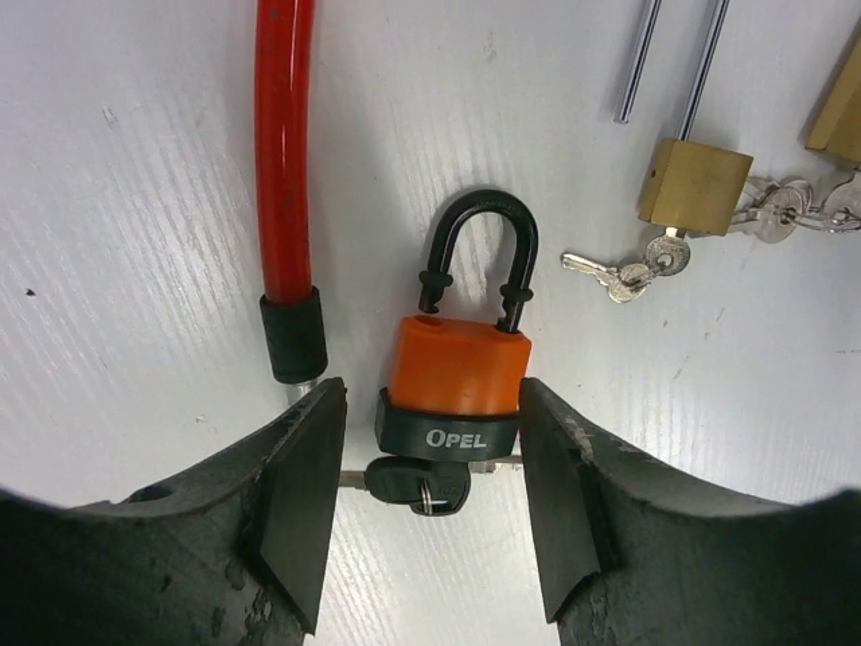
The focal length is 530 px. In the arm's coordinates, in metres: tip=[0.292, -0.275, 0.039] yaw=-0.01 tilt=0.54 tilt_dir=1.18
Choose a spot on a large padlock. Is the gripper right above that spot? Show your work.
Large padlock: at (447, 409)
Where the gripper would land: (424, 376)
Error right in the image ≈ 0.006 m
Error up in the image ≈ -0.012 m
Image right, in the arm's axes = (cos(yaw), sin(yaw)) = (cos(-0.01), sin(-0.01)) = (1.000, -0.010)
Image up, in the arm's axes = (-sin(yaw), cos(yaw)) = (0.010, 1.000)
Move = error right * image right + error up * image up = 0.006 * (1.000, -0.010) + (-0.012) * (0.010, 1.000) = (0.006, -0.012) m
Goal = tip + move = (0.292, -0.275) + (0.006, -0.012) = (0.298, -0.287) m
Length of the move = sqrt(0.006^2 + (-0.012)^2) = 0.013 m
Lined up (within 0.02 m)? 0.013 < 0.02, so yes
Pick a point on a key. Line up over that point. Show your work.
Key: at (628, 281)
Where the gripper would land: (424, 376)
Error right in the image ≈ 0.076 m
Error up in the image ≈ 0.019 m
Image right, in the arm's axes = (cos(yaw), sin(yaw)) = (cos(-0.01), sin(-0.01)) = (1.000, -0.010)
Image up, in the arm's axes = (-sin(yaw), cos(yaw)) = (0.010, 1.000)
Move = error right * image right + error up * image up = 0.076 * (1.000, -0.010) + 0.019 * (0.010, 1.000) = (0.076, 0.018) m
Goal = tip + move = (0.292, -0.275) + (0.076, 0.018) = (0.368, -0.257) m
Length of the move = sqrt(0.076^2 + 0.018^2) = 0.078 m
Lined up before moving (within 0.02 m)? 0.078 >= 0.02, so no
